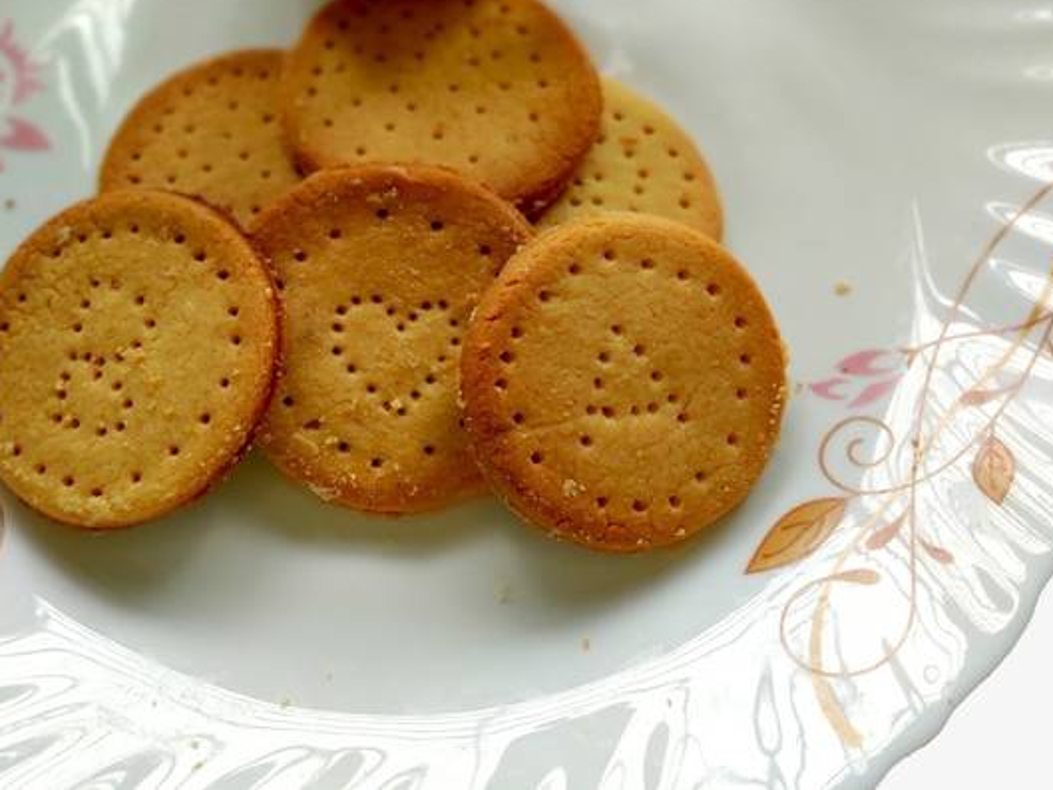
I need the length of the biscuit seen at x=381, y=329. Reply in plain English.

That's around 5.9 cm.

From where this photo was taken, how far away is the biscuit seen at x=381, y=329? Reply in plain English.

Estimated at 39.4 cm.

